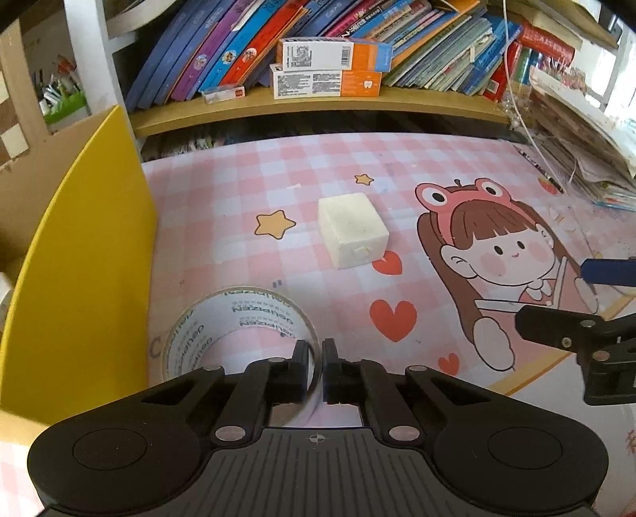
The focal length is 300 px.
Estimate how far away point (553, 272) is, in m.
0.23
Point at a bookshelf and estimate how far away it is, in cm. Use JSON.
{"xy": [175, 115], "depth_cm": 30.8}
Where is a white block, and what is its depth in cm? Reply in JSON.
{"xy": [354, 232], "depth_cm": 20.9}
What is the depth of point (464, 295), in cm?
21.3
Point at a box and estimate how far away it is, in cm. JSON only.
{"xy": [314, 83], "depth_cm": 31.9}
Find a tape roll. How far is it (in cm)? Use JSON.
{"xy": [230, 309], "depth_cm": 16.3}
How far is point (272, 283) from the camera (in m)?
0.21
